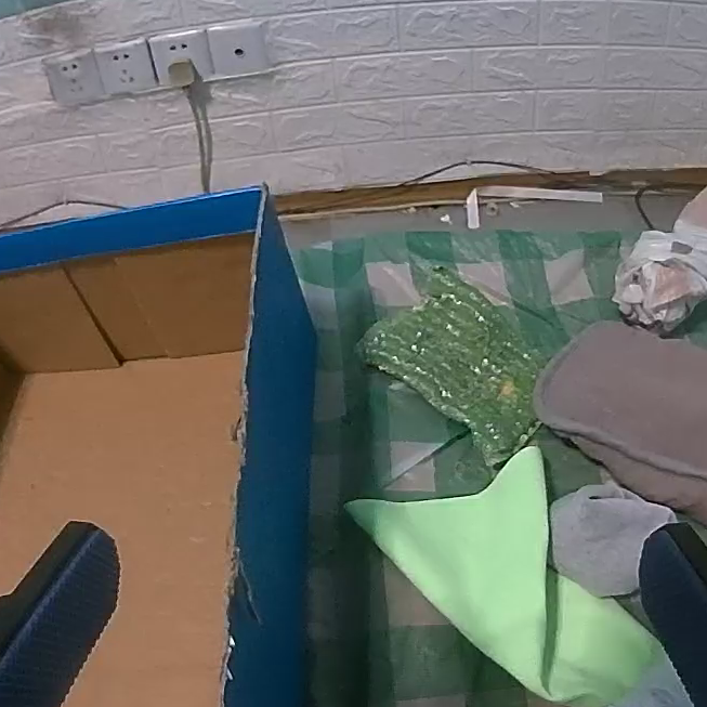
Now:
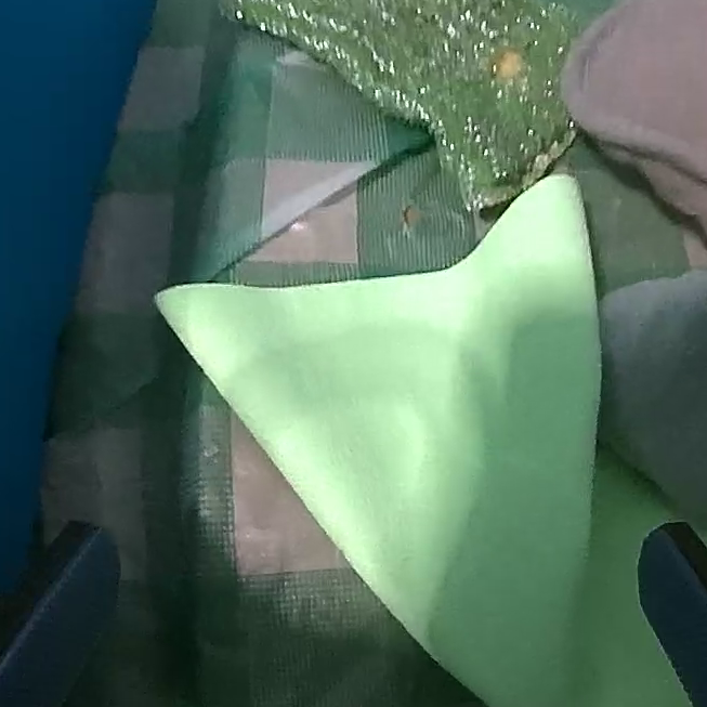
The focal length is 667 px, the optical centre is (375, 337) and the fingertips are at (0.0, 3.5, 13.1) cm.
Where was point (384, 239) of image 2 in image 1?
[448, 480]
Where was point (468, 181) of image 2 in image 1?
[487, 451]
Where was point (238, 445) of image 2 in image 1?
[387, 572]
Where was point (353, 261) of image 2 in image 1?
[433, 490]
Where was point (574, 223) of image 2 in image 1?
[537, 470]
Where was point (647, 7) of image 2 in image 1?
[583, 345]
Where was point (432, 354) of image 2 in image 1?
[474, 530]
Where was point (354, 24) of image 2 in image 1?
[429, 370]
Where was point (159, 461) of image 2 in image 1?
[343, 582]
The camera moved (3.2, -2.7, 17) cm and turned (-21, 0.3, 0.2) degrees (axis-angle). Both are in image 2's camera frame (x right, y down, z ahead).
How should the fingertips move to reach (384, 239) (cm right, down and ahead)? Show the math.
Match in image 1: (448, 480)
Lens distortion: small
With the camera's turn undone = (448, 480) rotated by (21, -0.3, -0.2) degrees = (444, 232)
Disparity in x = 444 - 384 = 60 px
Pixels from centre = 444 - 375 = 69 px
Depth = (focal length * move right - pixels from centre * move ahead) / disparity = (667 * 3.2 - 69 * 17) / 60 = (2134.4 - 1173) / 60 = 961.4 / 60 = 16.0 cm
Right of the camera = (x - centre x) * depth / focal length = (384 - 375) * 16.0 / 667 = 0.2 cm
Down from the camera = (y - centre y) * depth / focal length = (239 - 337) * 16.0 / 667 = -2.4 cm
Offset = (right, down, depth) - fingertips = (0.2, -2.4, 16.0) - (0.0, 3.5, 13.1) = (0.2, -5.9, 2.9) cm
Would closing now pinch that exact spot? no
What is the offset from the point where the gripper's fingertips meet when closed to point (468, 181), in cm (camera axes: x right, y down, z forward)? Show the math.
Match in image 1: (487, 451)
Lens distortion: too large to triangulate
Depth ~ 15.2 cm
Right of the camera ~ 2.2 cm
Down from the camera ~ -3.7 cm
Offset = (right, down, depth) - fingertips = (2.2, -3.7, 15.2) - (0.0, 3.5, 13.1) = (2.2, -7.2, 2.1) cm
Would closing now pinch that exact spot? no
